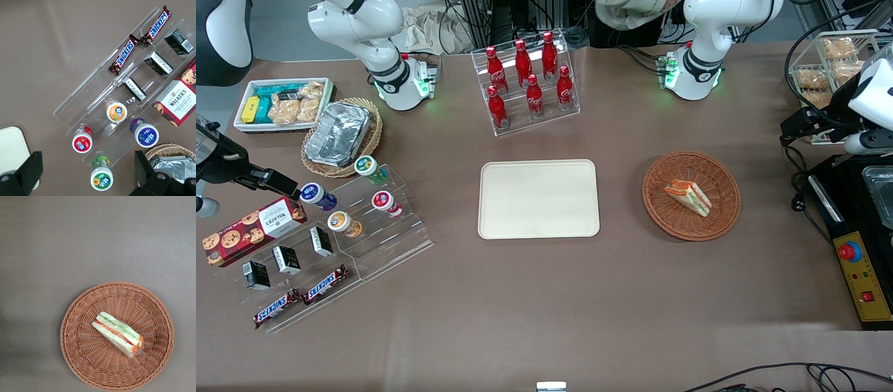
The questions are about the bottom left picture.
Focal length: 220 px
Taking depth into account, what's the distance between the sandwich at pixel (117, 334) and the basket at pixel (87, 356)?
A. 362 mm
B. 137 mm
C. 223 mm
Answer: B
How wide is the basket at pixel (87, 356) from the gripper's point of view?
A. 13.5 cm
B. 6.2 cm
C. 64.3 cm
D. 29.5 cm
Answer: D
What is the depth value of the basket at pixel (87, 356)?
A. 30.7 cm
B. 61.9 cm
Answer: B
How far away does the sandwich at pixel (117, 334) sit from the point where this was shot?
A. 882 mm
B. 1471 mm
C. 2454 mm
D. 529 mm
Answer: D
